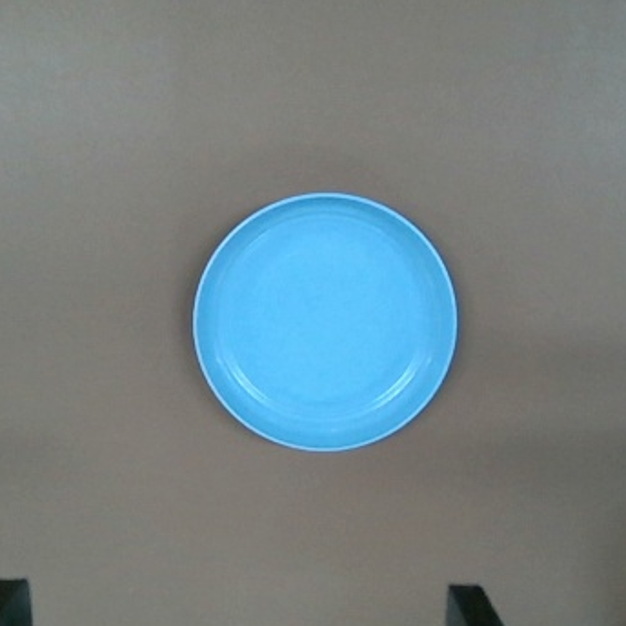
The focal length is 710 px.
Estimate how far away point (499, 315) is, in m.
0.551
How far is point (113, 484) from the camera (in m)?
0.586
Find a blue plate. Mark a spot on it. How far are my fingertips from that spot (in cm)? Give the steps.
Where the fingertips would meet: at (245, 601), depth ≈ 16.4 cm
Blue plate: at (324, 323), depth ≈ 54.7 cm
Forward = object depth - fingertip depth = 54.7 - 16.4 = 38.3 cm
Right of the fingertips ≈ 3.6 cm
Down from the fingertips ≈ -7.7 cm
Total distance = √(forward² + right² + down²) = √(38.3² + 3.6² + (-7.7)²) = 39.2 cm
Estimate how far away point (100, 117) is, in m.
0.521
